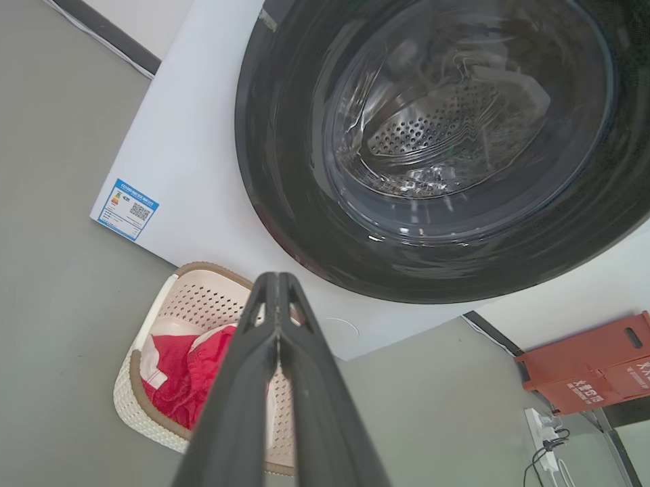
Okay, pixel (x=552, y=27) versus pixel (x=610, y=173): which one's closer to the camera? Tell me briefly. Between pixel (x=552, y=27) and pixel (x=610, y=173), the lens is nearest to pixel (x=552, y=27).
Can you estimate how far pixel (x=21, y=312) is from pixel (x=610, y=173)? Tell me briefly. In the real scene, pixel (x=610, y=173) and pixel (x=21, y=312) are separated by 0.745 m, point to point.
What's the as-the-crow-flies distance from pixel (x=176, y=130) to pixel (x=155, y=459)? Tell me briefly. A straight line from pixel (x=176, y=130) to pixel (x=155, y=459) would be 0.440 m long.
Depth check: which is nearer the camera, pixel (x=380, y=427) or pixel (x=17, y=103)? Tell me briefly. Looking at pixel (x=380, y=427) and pixel (x=17, y=103), what sits nearer the lens is pixel (x=17, y=103).
